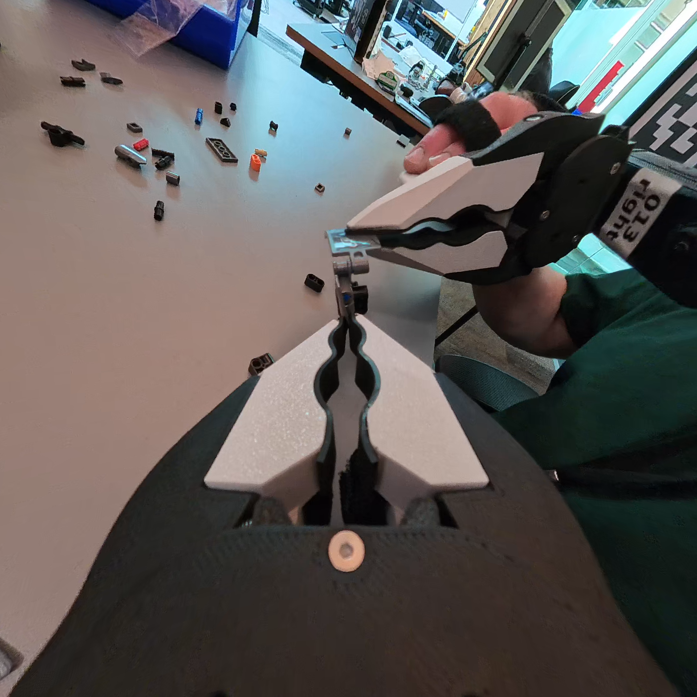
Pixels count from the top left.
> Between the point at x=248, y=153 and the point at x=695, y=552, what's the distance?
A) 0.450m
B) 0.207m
A
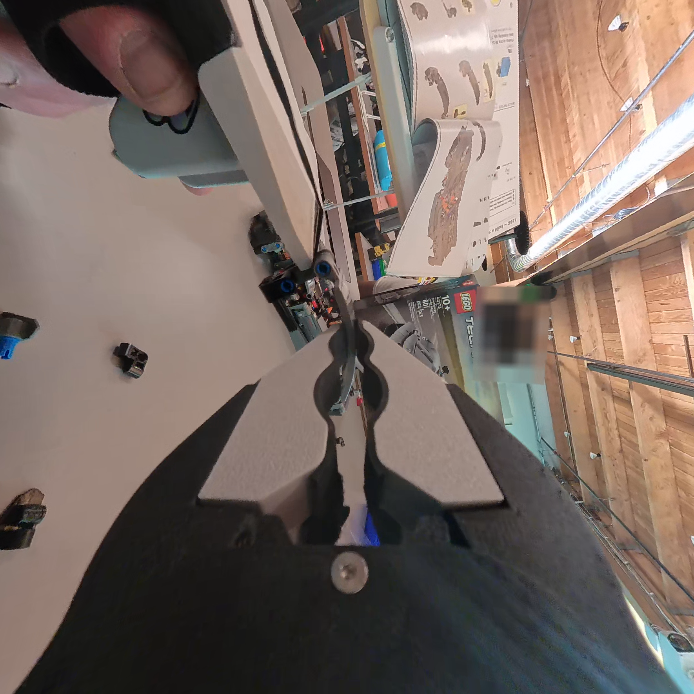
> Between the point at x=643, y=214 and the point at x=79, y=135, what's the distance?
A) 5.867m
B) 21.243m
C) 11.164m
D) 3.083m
D
